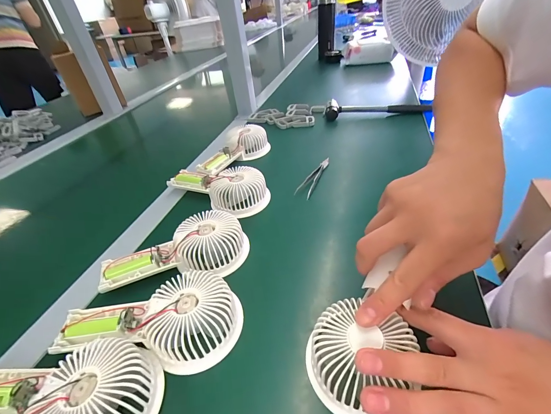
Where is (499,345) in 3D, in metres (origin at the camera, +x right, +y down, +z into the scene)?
(0.155, 0.096, 0.193)

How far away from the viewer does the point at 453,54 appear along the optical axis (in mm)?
330

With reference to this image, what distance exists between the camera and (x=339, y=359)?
215 millimetres

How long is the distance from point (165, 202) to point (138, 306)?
196 millimetres

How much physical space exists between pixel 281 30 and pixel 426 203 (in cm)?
278.4

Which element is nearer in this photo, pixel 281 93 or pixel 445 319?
pixel 445 319

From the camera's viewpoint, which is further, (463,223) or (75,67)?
(75,67)

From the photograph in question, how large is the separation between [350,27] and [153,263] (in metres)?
2.171

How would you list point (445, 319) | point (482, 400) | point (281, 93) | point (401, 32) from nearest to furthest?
1. point (482, 400)
2. point (445, 319)
3. point (401, 32)
4. point (281, 93)

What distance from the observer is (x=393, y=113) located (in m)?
0.628

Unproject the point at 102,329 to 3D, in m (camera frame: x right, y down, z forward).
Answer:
(-0.160, 0.113, 0.257)

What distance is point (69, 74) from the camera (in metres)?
0.838

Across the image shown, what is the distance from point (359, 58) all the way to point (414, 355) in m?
1.070

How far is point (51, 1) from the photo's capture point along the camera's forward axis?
735 mm

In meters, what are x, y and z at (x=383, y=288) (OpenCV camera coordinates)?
(0.082, 0.062, 0.212)

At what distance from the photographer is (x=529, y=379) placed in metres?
0.181

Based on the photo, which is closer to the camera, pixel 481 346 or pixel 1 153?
pixel 481 346

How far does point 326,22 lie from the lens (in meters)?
1.130

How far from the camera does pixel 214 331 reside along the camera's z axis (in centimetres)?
24.5

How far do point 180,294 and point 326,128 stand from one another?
48.4 centimetres

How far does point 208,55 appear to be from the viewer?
203.1 centimetres

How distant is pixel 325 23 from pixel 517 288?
1195mm

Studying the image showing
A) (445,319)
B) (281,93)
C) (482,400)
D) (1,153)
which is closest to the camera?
(482,400)
